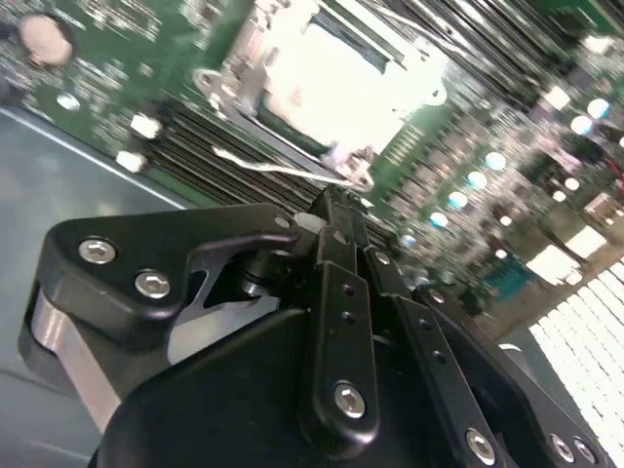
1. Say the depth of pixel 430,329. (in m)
0.093 m
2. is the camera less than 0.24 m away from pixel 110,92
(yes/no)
Yes
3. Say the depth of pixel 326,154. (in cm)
19.5 cm
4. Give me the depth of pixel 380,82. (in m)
0.175 m
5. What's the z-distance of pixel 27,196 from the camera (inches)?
8.2 in
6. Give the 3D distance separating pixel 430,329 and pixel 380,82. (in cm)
12.3 cm
